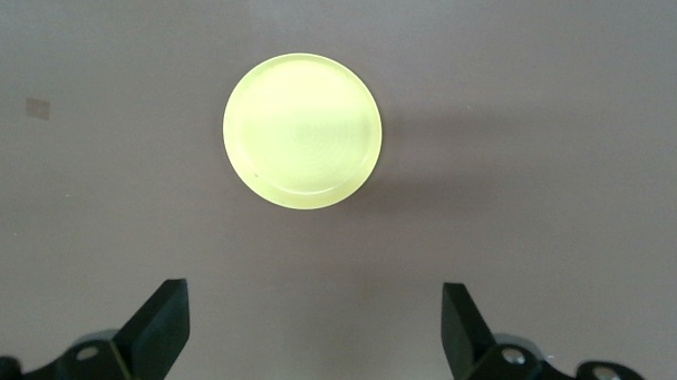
For alignment with the yellow plate near (x=301, y=118), the direction of travel is left.
The fingertips would come level with the yellow plate near (x=301, y=118) after a forward move of 36 centimetres.
